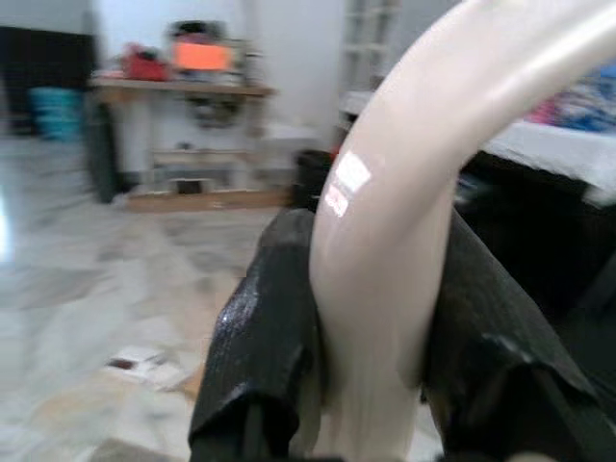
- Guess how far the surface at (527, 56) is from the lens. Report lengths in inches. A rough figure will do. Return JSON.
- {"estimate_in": 2}
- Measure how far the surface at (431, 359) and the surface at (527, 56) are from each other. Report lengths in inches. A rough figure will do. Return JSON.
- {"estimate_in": 2}
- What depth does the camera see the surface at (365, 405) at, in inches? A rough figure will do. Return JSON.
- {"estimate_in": 3}
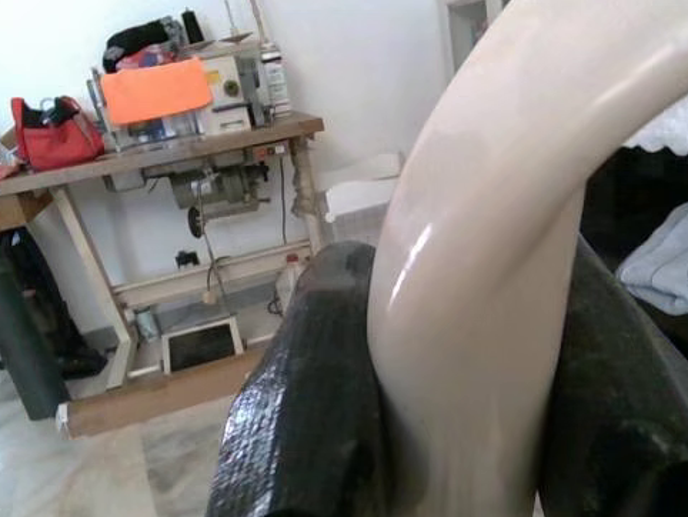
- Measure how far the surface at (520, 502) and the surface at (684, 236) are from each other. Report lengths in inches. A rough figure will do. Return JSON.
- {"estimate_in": 37}
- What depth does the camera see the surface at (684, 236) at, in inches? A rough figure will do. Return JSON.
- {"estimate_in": 34}
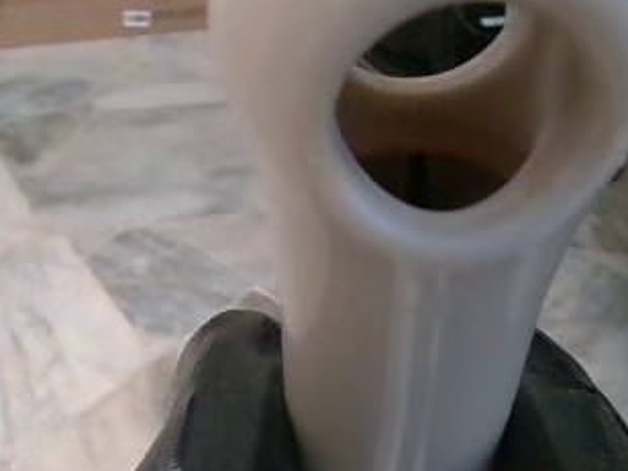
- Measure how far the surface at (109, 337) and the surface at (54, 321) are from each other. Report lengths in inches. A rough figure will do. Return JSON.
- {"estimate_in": 3}
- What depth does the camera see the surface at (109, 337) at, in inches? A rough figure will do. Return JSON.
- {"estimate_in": 42}
